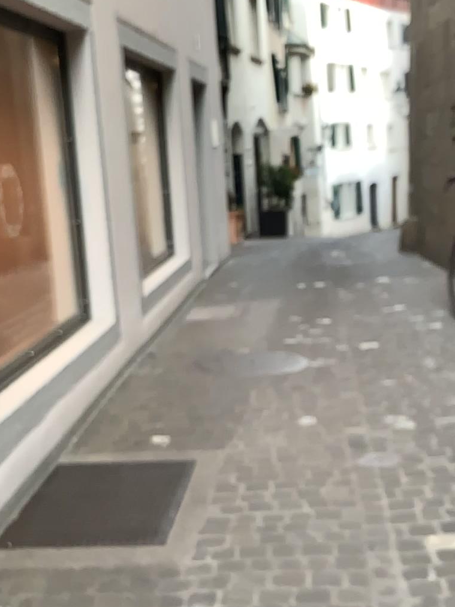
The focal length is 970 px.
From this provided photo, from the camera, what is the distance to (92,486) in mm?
4094

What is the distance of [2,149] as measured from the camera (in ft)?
14.7

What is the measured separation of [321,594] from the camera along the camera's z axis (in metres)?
2.99

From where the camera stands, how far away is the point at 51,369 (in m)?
4.81

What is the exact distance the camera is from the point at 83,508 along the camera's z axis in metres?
3.85

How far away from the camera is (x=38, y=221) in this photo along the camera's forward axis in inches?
194

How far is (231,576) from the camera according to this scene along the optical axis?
10.4 feet

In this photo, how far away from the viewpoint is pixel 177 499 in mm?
3877
